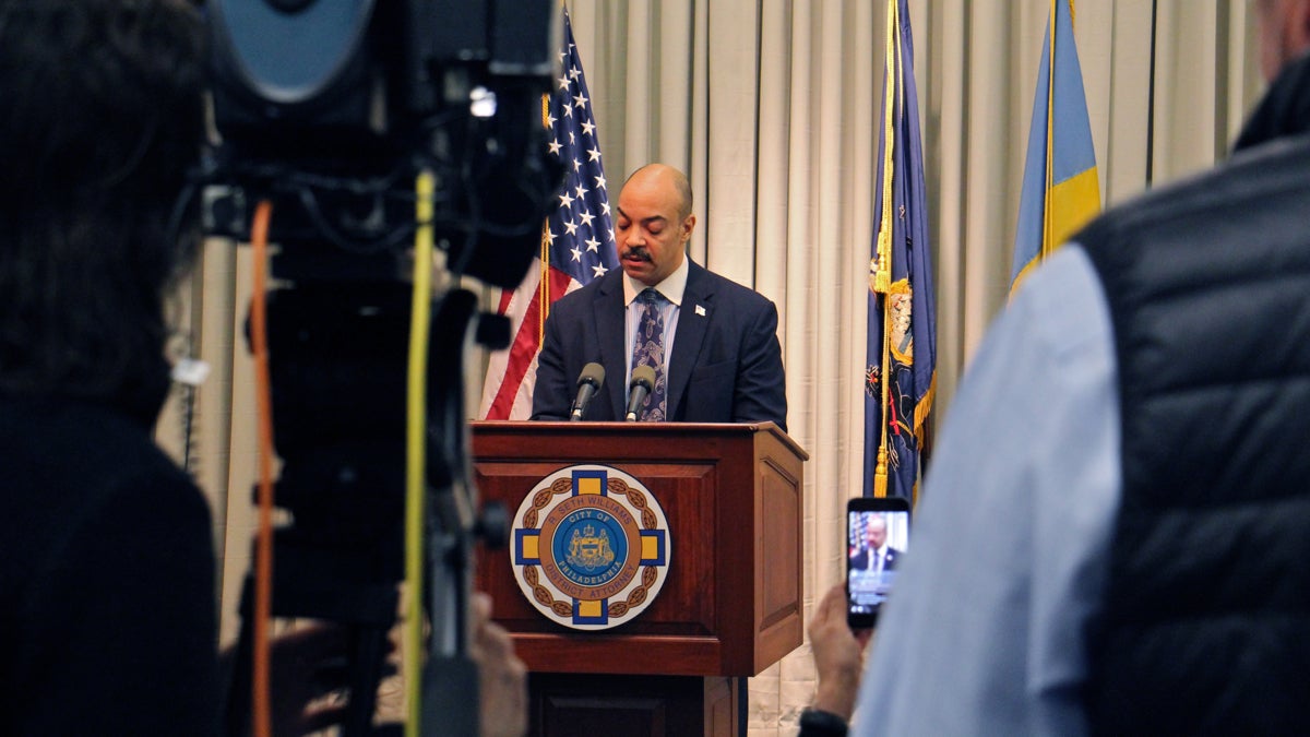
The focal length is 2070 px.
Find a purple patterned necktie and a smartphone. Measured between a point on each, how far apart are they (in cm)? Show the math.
Purple patterned necktie: at (651, 352), depth: about 390.0 cm
Smartphone: at (872, 554), depth: about 212.3 cm
Offset in the image plane: about 31.9 cm
Depth offset = 390.0 - 212.3 = 177.7 cm
Straight-line distance = sqrt(offset in the image plane^2 + depth offset^2) = sqrt(31.9^2 + 177.7^2) = 180.5 cm
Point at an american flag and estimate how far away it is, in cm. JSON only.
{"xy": [561, 241], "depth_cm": 429.0}
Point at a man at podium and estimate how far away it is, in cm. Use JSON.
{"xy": [663, 327], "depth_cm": 392.7}
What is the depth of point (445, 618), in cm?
192.2
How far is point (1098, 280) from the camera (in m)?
1.773
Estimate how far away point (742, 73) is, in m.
4.688
